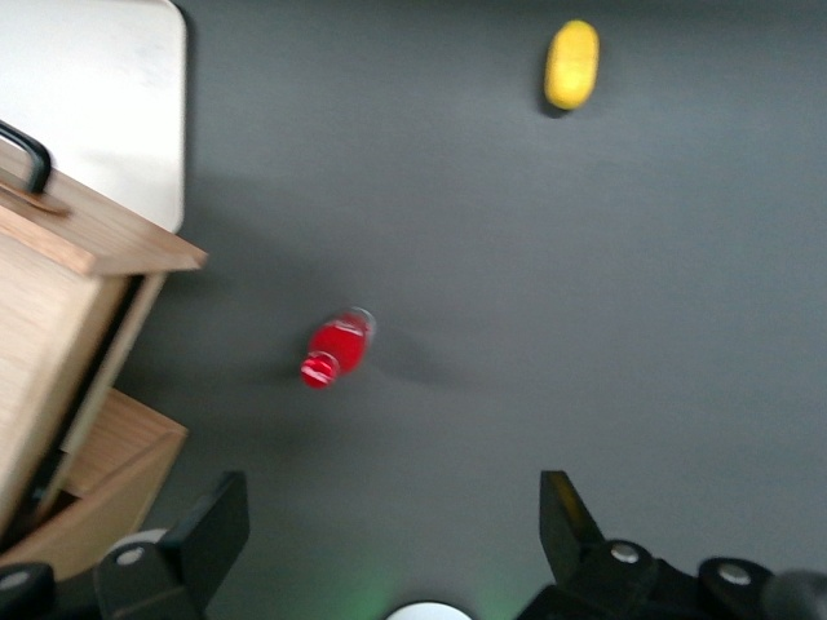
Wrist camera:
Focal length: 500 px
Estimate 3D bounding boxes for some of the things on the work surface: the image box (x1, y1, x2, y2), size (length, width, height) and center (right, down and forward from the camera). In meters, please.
red bottle: [301, 307, 376, 389]; [0.051, 0.045, 0.182]; [-0.071, 0.030, 0.523] m

